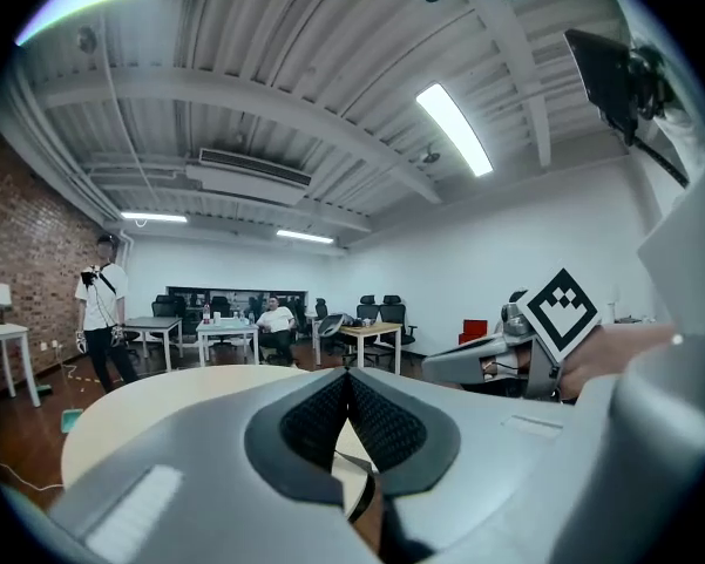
- From where this photo was taken, how far away is the point at x=474, y=270? Use a full sentence.
- Seen from the camera, the point at x=474, y=270 lies at a depth of 238 cm.
- Is it the point at x=268, y=256 or the point at x=461, y=205 that's closer to the camera? Use a full sentence.
- Looking at the point at x=268, y=256 and the point at x=461, y=205, what sits nearer the lens is the point at x=461, y=205.
- distance the point at x=443, y=286 and the point at x=325, y=244
Use a full sentence.
- In the real scene, the point at x=443, y=286 and the point at x=325, y=244 are separated by 312 cm, point to point.
- Estimate depth: the point at x=458, y=323. Use a full sentence.
- The distance from the camera to the point at x=458, y=323 is 255 cm.
- Estimate the camera's range to the point at x=325, y=244. Use a full sentence.
- The range from the camera to the point at x=325, y=244 is 464 cm.
- Please verify whether the lens is less than 400 cm from the point at x=378, y=190.
- yes
- For this image, determine the depth of the point at x=443, y=286. Use a full sentence.
- From the lens, the point at x=443, y=286 is about 276 cm away.
- how far between the point at x=268, y=256 and the point at x=474, y=270
Use a full sentence.
- The real-world distance between the point at x=268, y=256 and the point at x=474, y=270 is approximately 445 cm.
